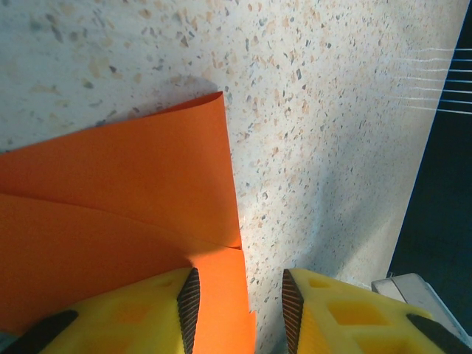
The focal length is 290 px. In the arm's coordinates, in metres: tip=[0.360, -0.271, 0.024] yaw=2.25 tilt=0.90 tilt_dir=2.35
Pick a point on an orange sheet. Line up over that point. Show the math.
Orange sheet: at (110, 206)
Going straight down, the gripper lands at: (209, 264)
Gap right in the image ≈ -0.029 m
Gap up in the image ≈ 0.035 m
Image right, in the arm's axes = (cos(yaw), sin(yaw)) = (cos(2.25), sin(2.25)) = (-0.628, 0.778)
Image up, in the arm's axes = (-sin(yaw), cos(yaw)) = (-0.778, -0.628)
Move = gap right * image right + gap up * image up = -0.029 * (-0.628, 0.778) + 0.035 * (-0.778, -0.628) = (-0.009, -0.045) m
Goal = tip + move = (0.360, -0.271) + (-0.009, -0.045) = (0.351, -0.316) m
Distance to move = sqrt((-0.009)^2 + (-0.045)^2) = 0.046 m
Lined up already (within 0.02 m)? 0.046 >= 0.02, so no
